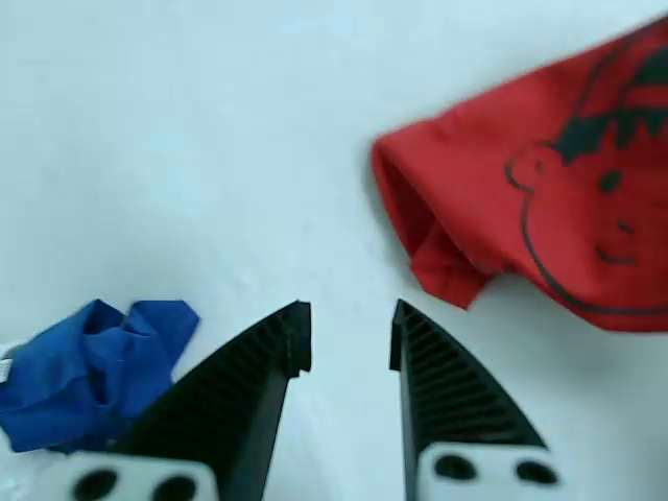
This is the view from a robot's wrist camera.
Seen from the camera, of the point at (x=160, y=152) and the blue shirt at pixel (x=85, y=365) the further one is the point at (x=160, y=152).
